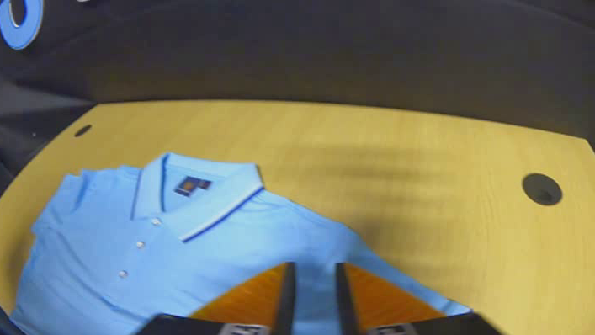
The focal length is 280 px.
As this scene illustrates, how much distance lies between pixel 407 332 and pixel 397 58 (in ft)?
1.078

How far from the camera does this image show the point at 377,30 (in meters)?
0.263

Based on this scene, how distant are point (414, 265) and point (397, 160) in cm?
15.3

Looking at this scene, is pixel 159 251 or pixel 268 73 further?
pixel 268 73

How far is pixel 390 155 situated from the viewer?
0.325 meters

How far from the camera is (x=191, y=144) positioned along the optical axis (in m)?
0.401

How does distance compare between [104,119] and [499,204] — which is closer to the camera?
[499,204]

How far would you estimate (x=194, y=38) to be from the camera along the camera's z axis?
1.073ft

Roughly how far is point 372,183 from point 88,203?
0.409m

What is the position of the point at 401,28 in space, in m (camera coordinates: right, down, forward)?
(0.115, -0.179, 0.249)

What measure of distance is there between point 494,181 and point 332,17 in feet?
0.973

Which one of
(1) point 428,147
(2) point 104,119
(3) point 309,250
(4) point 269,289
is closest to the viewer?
(4) point 269,289

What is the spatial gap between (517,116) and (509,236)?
234mm

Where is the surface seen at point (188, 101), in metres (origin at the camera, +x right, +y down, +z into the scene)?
(-0.227, -0.154, 0.509)

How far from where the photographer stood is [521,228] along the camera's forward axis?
0.695 ft

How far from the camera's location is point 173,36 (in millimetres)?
327

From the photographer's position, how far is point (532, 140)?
0.301 m

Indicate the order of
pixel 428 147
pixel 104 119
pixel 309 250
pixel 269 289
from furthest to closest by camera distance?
pixel 104 119
pixel 428 147
pixel 309 250
pixel 269 289

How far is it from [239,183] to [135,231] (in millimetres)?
149

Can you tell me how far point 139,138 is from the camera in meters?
0.441

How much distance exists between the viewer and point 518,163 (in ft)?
0.905

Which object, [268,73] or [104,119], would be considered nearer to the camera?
[268,73]

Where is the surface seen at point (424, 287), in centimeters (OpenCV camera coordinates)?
(10.9, 12.1, 19.4)
